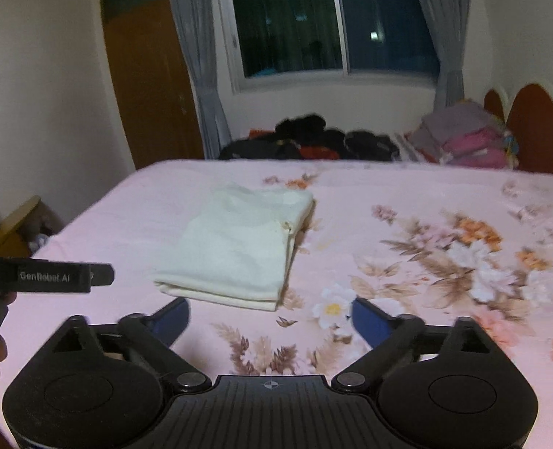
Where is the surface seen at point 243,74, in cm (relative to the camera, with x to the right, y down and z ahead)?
(-26.2, -122.1, 195.5)

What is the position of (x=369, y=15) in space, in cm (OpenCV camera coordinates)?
(70.2, -158.4, 151.3)

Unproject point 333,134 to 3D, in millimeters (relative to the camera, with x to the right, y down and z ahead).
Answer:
(331, -523, 1493)

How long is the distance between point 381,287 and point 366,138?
3.967 ft

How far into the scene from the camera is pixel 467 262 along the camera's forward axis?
1.110 ft

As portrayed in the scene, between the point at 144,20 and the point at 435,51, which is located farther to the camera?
the point at 144,20

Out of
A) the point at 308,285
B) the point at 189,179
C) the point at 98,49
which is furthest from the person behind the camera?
the point at 98,49

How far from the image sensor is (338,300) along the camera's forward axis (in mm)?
321

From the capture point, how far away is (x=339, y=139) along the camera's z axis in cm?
144.5

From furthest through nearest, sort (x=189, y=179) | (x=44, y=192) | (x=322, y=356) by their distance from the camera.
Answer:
1. (x=44, y=192)
2. (x=189, y=179)
3. (x=322, y=356)

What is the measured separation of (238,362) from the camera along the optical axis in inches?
10.29

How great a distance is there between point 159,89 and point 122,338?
2558 mm

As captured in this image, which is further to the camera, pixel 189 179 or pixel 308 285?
pixel 189 179

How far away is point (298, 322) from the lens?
0.991 ft

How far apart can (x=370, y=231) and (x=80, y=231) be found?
2.016 ft

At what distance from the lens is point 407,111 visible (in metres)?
1.808

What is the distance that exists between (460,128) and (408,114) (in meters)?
0.582

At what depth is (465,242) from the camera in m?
0.375

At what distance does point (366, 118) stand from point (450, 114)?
67.4 cm

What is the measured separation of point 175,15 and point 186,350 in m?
2.268

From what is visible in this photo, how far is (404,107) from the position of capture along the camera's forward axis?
1.801m

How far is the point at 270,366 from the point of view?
25.5 cm

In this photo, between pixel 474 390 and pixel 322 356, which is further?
pixel 322 356
